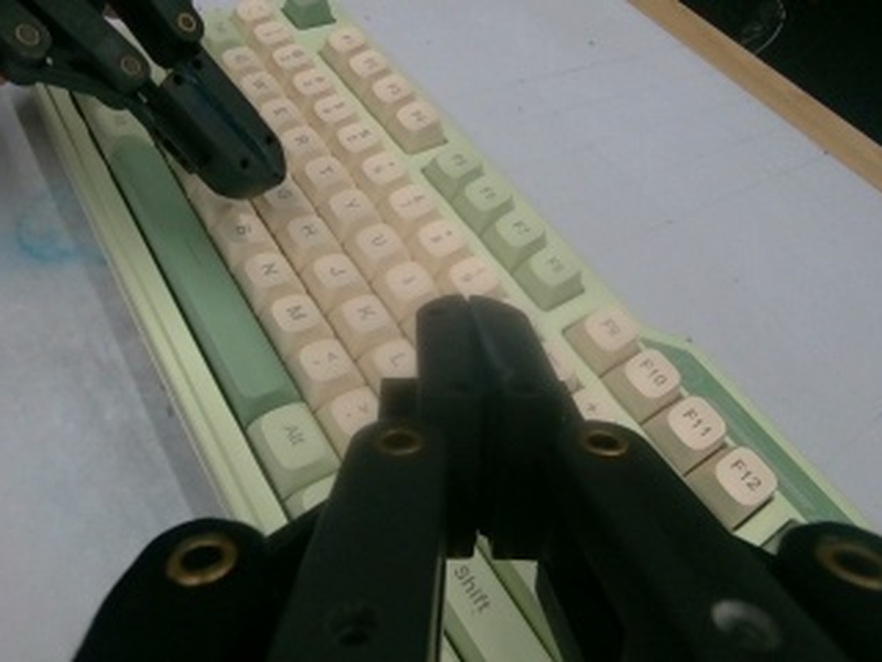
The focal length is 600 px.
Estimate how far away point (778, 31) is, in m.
1.643
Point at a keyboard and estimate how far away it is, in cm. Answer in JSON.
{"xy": [279, 282], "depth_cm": 18.6}
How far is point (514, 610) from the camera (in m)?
0.143
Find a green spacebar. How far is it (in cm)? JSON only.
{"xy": [249, 373], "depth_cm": 16.8}
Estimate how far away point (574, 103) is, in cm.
33.7
